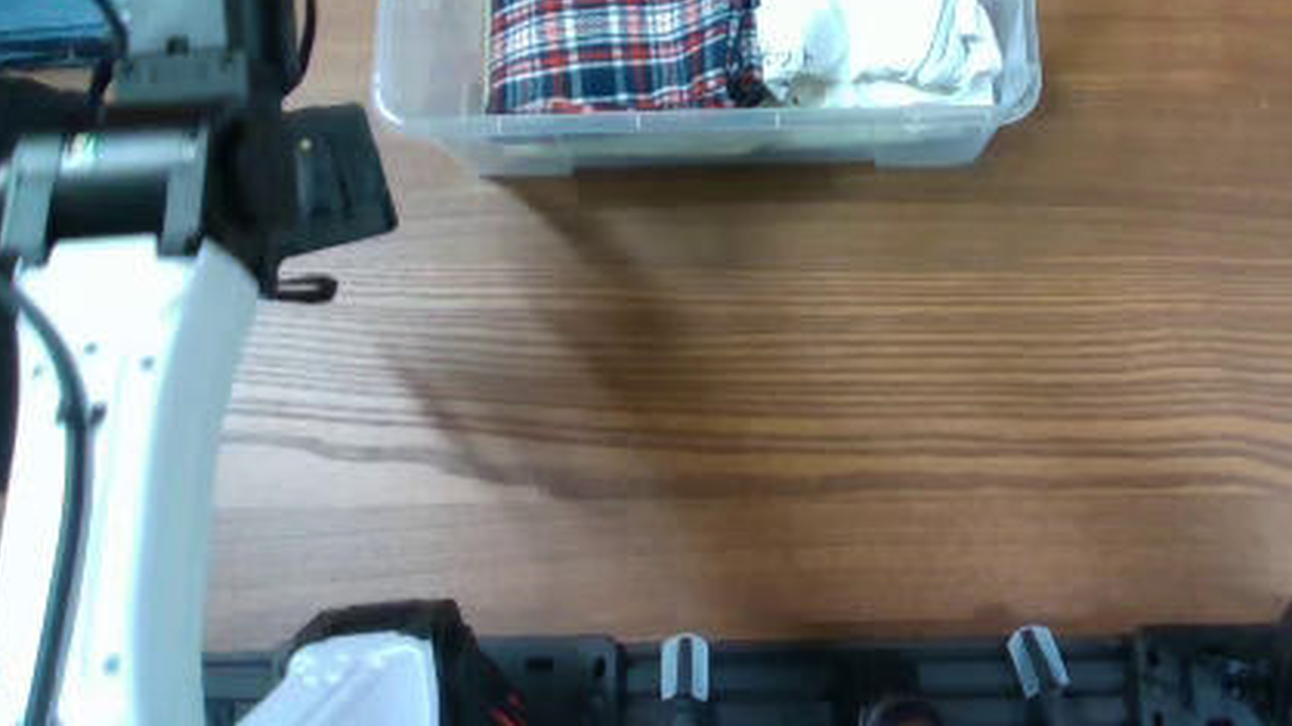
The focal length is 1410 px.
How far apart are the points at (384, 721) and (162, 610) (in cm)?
23.2
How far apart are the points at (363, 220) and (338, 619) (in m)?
0.199
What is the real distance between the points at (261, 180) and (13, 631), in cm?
16.0
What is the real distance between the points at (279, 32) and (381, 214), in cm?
14.9
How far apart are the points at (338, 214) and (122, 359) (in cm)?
22.6
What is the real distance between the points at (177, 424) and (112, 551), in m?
0.042
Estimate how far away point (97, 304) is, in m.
0.448
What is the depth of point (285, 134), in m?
0.523
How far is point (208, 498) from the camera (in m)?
0.460
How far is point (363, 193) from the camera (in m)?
0.688
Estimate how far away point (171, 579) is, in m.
0.428
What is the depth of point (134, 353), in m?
0.442
